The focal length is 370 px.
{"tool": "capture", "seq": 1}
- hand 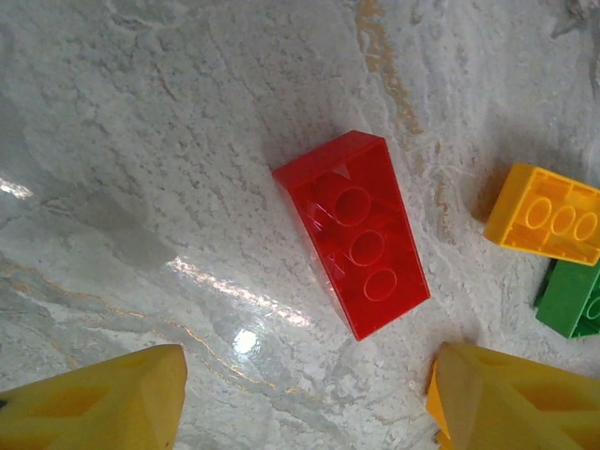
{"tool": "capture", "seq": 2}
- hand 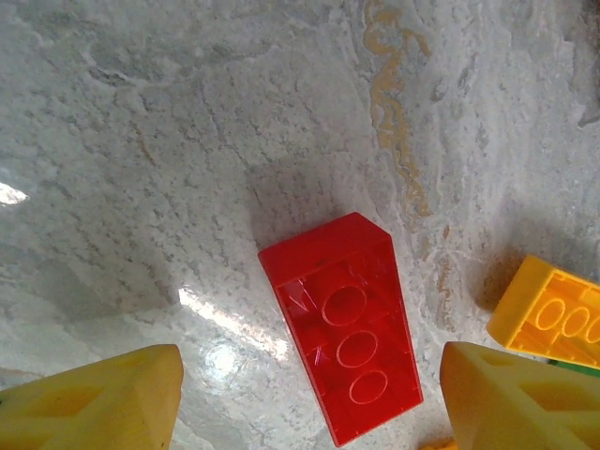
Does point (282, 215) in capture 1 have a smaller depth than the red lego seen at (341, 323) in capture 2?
No.
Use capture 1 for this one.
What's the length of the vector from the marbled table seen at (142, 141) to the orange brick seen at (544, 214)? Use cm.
14.7 cm.
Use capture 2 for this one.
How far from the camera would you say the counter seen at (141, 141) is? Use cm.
8.8 cm.
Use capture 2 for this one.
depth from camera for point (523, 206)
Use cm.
13.5 cm.
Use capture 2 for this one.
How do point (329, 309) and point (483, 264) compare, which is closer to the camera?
Point (329, 309).
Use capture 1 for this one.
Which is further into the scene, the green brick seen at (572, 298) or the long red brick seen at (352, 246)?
The green brick.
